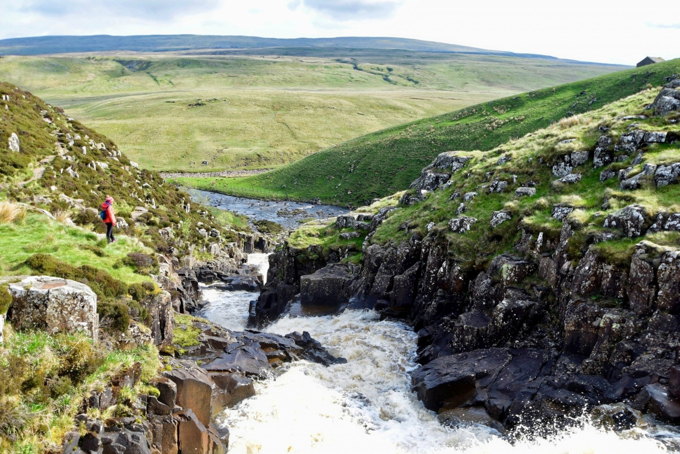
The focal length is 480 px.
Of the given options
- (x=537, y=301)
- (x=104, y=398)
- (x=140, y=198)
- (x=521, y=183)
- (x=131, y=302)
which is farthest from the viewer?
(x=140, y=198)

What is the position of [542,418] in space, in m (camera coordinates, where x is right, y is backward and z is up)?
(7.97, -19.03, -7.55)

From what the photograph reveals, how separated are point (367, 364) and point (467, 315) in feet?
20.2

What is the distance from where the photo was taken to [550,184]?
107ft

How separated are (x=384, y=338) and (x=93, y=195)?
31.1 metres

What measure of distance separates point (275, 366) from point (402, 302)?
36.4 feet

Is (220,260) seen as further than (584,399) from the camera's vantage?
Yes

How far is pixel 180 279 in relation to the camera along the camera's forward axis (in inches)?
1715

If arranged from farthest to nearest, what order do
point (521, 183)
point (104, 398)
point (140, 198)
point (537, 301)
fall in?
point (140, 198), point (521, 183), point (537, 301), point (104, 398)

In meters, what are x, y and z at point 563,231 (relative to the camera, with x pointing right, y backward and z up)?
(11.85, -25.64, -0.25)

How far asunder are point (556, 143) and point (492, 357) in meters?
19.3

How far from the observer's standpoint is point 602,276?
22.3m

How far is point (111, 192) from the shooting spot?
158 feet

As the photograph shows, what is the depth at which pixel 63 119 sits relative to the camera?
62312 mm

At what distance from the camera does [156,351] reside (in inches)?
799

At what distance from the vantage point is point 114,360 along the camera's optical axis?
57.5 ft

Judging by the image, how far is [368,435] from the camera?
20.5 m

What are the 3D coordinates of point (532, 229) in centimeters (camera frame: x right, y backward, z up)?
(1117, -2806, -17)

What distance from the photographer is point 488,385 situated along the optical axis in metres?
21.9

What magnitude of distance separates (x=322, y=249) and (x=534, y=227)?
20.1 m

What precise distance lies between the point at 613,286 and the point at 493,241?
9.01 meters

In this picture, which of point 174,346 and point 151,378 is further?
point 174,346

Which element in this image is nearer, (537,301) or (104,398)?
(104,398)
